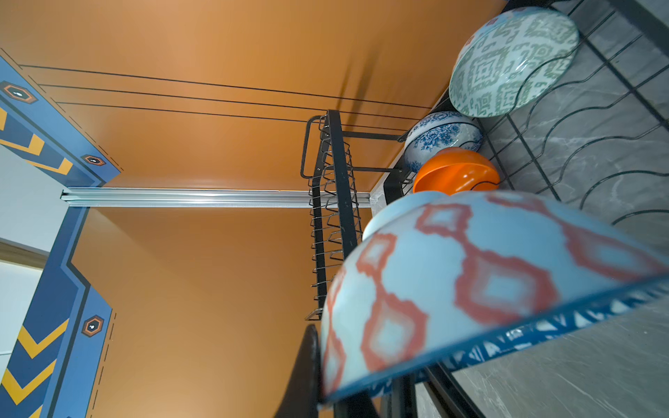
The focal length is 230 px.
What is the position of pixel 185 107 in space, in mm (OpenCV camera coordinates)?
(-287, -183, 478)

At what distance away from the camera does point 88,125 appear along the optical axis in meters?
0.496

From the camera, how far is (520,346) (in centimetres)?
10.9

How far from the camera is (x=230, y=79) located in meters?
0.434

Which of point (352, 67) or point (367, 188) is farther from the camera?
point (367, 188)

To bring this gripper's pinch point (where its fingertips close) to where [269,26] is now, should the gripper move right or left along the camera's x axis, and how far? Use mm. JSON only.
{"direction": "left", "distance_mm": 86}

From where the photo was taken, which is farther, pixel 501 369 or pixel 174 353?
pixel 174 353

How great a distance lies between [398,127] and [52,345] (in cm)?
98.4

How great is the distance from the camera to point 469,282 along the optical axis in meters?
0.051

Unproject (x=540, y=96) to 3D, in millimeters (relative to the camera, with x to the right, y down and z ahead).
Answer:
(252, -117, 275)

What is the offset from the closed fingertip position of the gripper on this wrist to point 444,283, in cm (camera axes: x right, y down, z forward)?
(2.8, -3.3, -4.1)

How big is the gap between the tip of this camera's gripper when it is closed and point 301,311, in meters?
0.674

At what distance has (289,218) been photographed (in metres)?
0.822

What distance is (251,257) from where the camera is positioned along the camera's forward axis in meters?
0.744

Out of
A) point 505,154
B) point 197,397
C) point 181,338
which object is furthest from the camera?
point 181,338

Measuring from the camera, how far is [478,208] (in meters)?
0.064

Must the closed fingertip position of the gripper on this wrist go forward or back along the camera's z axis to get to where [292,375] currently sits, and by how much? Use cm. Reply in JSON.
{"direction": "back", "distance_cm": 2.6}

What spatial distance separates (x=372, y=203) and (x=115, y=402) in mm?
832

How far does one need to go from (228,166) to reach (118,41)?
1.096 ft

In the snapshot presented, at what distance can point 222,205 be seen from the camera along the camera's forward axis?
785mm

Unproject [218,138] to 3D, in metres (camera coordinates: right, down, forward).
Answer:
(-0.258, -0.145, 0.564)

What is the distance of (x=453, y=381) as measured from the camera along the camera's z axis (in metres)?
0.116

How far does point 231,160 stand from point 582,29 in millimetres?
659

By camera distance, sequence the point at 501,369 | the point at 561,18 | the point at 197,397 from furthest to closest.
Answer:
1. the point at 197,397
2. the point at 501,369
3. the point at 561,18

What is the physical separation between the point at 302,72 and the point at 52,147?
2.007 ft

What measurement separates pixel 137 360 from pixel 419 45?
3.001 ft

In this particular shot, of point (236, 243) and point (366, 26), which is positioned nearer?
point (366, 26)
